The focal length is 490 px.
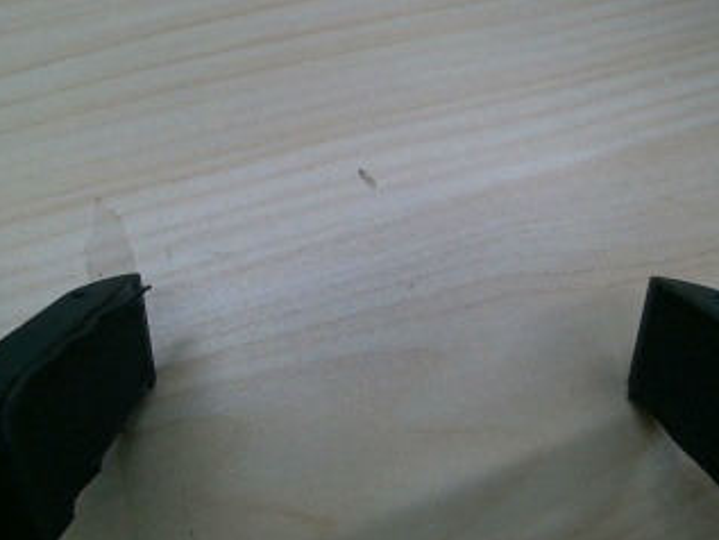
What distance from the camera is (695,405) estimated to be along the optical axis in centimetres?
7.2

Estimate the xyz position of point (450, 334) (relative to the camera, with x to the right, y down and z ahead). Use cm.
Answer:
(1.8, 1.3, 10.1)

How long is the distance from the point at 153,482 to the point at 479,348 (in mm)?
67

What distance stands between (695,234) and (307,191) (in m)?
0.089

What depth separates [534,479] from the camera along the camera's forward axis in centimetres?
9.0

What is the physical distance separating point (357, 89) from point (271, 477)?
0.097 m

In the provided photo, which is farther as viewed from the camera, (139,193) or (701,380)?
(139,193)

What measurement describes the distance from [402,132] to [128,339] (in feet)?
0.267

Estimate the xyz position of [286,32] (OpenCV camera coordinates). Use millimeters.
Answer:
(-21, -68, 141)

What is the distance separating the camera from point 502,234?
0.367 feet

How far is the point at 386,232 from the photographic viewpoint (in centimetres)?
11.2

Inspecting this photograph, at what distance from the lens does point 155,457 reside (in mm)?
90

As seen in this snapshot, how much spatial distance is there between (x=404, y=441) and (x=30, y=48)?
147 mm

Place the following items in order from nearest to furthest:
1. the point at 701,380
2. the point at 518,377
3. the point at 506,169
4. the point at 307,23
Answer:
the point at 701,380
the point at 518,377
the point at 506,169
the point at 307,23

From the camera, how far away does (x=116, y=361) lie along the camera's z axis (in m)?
0.073

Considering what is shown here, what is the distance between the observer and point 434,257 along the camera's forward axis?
109 millimetres

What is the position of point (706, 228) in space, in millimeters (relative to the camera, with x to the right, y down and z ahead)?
(79, -10, 114)

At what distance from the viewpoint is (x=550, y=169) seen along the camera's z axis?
0.120 metres

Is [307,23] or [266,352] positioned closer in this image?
[266,352]

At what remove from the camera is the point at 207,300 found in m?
0.104

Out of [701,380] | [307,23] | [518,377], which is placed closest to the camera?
[701,380]
